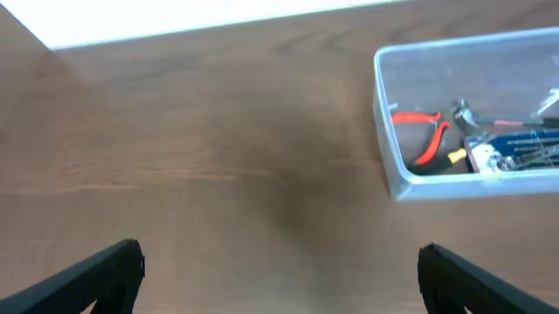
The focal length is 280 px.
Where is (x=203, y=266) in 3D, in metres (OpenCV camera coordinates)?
(-0.100, 0.139, 0.361)

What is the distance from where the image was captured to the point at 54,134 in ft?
1.644

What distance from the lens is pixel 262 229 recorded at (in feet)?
1.223

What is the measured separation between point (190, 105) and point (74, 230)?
258 mm

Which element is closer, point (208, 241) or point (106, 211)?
point (208, 241)

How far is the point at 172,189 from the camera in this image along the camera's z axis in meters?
0.419

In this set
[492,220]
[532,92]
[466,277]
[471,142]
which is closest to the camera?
[466,277]

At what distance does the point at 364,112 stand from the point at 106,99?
0.462 metres

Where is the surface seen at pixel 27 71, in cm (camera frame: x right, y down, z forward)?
(-52.1, -17.7, 57.5)

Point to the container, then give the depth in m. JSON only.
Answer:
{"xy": [390, 139], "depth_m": 0.301}

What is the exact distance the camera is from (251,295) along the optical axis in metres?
0.338

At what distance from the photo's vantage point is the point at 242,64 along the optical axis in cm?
51.6

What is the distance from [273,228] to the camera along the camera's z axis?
37.2 cm

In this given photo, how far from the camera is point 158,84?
52.3cm

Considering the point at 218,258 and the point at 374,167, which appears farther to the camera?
the point at 374,167

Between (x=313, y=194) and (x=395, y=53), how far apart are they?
8.26 inches

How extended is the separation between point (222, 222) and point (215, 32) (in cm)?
39.0

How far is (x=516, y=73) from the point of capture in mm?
419
